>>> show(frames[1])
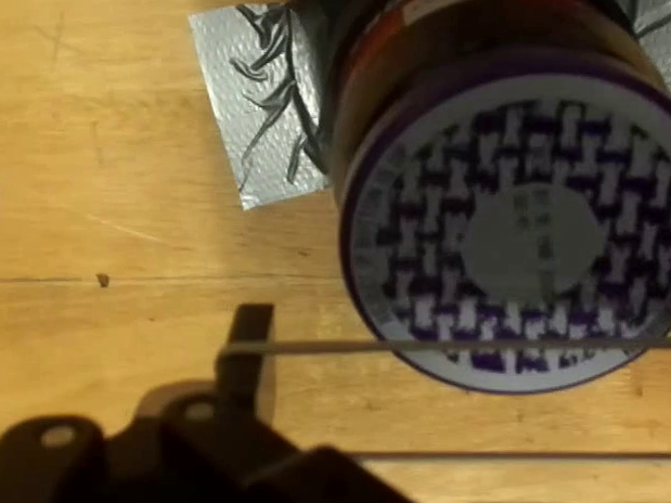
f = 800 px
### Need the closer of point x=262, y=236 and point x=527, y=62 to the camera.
point x=527, y=62

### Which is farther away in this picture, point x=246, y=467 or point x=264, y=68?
point x=264, y=68

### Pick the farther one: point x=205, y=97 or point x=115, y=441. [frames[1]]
point x=205, y=97

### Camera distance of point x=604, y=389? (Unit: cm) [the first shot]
32

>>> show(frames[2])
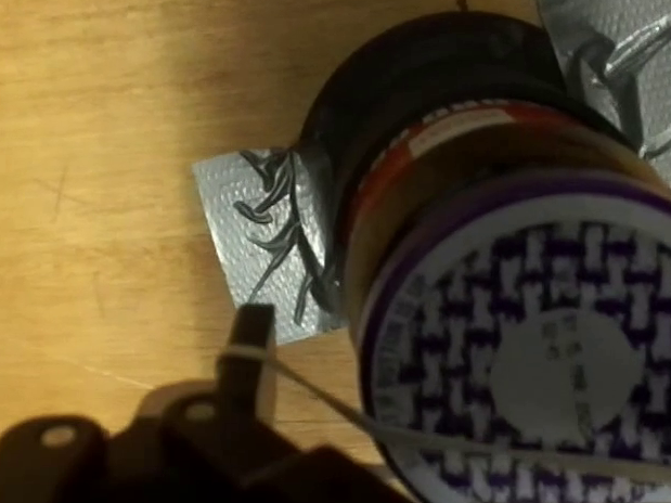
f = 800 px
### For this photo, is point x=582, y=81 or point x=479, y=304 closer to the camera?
point x=479, y=304

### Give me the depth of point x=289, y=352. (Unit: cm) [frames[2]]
28

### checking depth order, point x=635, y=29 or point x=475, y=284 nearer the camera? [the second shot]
point x=475, y=284

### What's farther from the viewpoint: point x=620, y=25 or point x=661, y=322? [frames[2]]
point x=620, y=25

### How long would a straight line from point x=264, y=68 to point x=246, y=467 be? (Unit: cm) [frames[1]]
18

